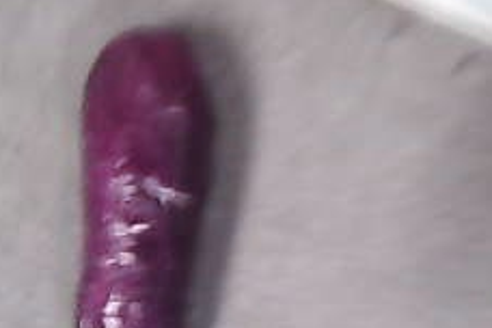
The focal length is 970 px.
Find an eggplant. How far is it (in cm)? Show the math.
Position in the image: (147, 113)
Endpoints: (78, 287), (185, 296)
Size in pixels = √((185 − 78)² + (296 − 287)²) = 107 px
Physical size ≈ 3.4 cm
Distance = focal length × physical size ÷ size in pixels = 970 × 3.4 ÷ 107 = 30.8 cm
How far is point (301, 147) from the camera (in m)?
0.33
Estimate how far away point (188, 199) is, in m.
0.30
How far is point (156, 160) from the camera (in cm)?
29.5
